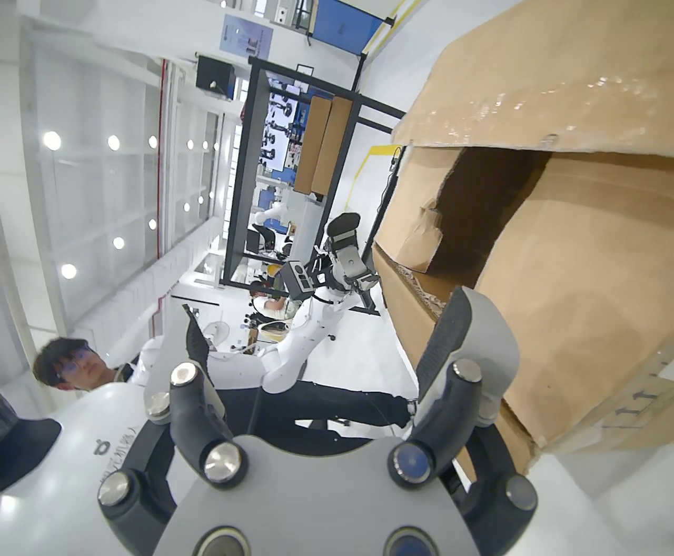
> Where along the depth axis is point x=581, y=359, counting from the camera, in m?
Close to 0.10 m.
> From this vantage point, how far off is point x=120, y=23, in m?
The depth is 2.44 m.
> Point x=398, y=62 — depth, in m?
Its depth is about 2.33 m.
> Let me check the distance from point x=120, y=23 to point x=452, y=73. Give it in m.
roughly 4.20 m
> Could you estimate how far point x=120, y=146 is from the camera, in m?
About 3.71 m from the camera.
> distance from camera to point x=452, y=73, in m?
Depth: 0.22 m.
